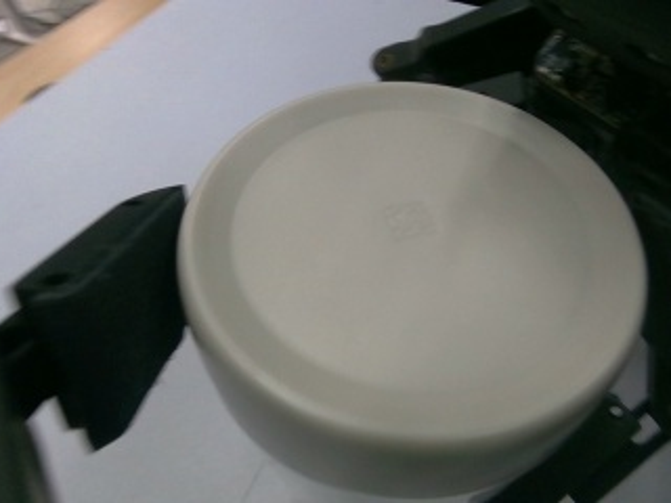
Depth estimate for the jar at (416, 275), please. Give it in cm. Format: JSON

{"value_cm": 7.3}

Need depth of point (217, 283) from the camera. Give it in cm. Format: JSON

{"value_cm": 7.3}

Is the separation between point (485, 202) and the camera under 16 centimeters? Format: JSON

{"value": true}

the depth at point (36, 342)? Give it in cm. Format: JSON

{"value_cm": 6.7}

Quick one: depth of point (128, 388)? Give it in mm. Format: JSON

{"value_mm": 76}

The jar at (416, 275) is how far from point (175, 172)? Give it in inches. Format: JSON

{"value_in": 10.9}

